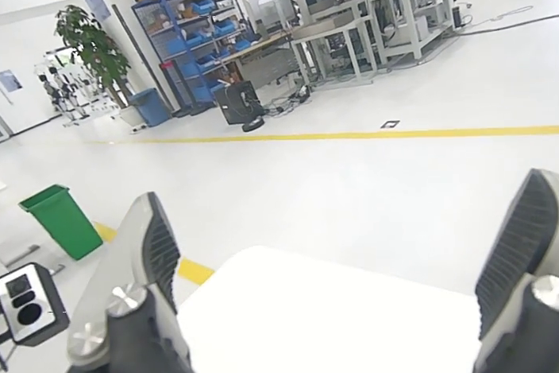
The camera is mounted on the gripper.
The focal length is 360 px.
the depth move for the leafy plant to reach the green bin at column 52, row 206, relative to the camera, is closer
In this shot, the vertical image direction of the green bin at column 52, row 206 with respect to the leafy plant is down.
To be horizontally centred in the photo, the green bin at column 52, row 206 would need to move right.
